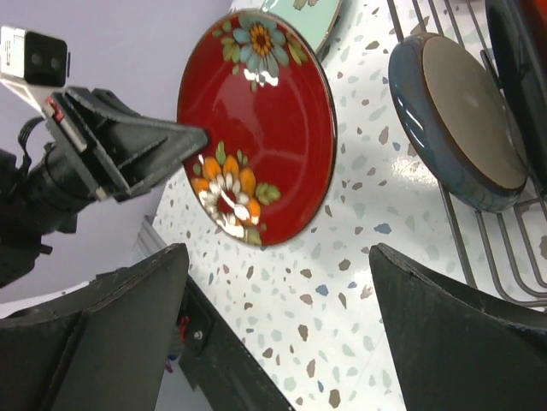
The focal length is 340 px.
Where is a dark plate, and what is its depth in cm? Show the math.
Position in the image: (455, 116)
Edge pixels: (411, 36), (504, 208)
Size in the image = sqrt((504 - 411)^2 + (208 - 36)^2) = 196 px
True size ≈ 12.7 cm
Distance = focal length * true size / size in the image = 340 * 12.7 / 196 = 22.0 cm
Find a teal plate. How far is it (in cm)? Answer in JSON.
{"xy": [312, 17], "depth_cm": 50.1}
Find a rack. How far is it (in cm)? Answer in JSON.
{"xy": [526, 203], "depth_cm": 25.4}
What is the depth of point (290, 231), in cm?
22.2
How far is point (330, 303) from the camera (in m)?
0.38
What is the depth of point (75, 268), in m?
0.75
